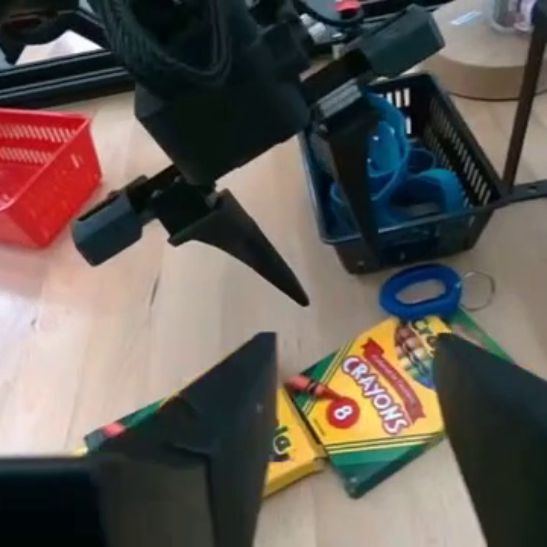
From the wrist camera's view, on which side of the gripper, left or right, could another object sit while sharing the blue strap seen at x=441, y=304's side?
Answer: right
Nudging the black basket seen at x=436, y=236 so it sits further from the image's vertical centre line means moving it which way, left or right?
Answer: right
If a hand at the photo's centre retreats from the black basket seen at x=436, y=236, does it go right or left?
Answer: left
